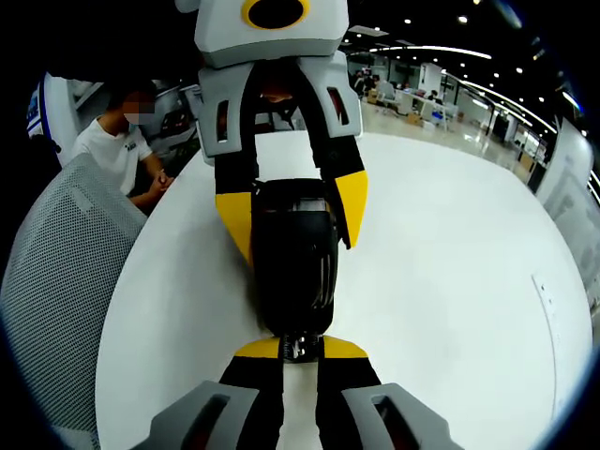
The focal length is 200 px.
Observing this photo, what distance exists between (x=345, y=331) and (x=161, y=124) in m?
1.451

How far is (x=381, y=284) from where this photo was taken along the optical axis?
160 millimetres

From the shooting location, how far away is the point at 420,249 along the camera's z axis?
184mm

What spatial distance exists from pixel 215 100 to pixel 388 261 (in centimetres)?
19.0

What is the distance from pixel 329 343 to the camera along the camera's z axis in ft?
0.300

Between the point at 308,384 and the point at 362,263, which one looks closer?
the point at 308,384

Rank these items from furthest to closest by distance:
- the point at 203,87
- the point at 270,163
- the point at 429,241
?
the point at 270,163 > the point at 429,241 > the point at 203,87

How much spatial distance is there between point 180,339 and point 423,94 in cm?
457.3

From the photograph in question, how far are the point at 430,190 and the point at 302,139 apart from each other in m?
0.287

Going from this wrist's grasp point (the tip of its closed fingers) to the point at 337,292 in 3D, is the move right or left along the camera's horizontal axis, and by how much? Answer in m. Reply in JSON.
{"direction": "right", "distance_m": 0.024}

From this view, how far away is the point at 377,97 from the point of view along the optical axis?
9.628ft

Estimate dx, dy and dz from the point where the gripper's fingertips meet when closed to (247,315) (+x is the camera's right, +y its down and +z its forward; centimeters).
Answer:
(-4.7, -0.2, 1.7)

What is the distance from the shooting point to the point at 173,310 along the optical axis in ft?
0.455

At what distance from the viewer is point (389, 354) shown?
0.390 feet

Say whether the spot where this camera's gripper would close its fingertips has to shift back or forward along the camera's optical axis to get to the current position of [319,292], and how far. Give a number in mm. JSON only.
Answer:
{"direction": "back", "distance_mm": 24}

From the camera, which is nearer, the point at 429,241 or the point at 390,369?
the point at 390,369

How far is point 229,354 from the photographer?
12.0 centimetres

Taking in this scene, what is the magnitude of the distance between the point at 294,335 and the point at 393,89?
4.154 meters

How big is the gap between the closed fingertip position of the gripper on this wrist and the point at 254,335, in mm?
41

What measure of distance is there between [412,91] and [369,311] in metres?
4.324

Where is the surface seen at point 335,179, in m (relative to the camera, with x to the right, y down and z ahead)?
(0.019, -0.034, 0.110)

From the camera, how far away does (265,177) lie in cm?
29.0

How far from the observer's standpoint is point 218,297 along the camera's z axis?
0.494 feet

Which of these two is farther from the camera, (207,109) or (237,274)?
(237,274)

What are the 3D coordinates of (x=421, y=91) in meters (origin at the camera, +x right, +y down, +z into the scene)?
(2.371, -2.941, 2.617)

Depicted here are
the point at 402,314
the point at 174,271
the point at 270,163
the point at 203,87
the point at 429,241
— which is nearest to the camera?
the point at 203,87

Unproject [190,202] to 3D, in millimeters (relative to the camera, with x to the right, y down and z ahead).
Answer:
(-153, -50, 238)
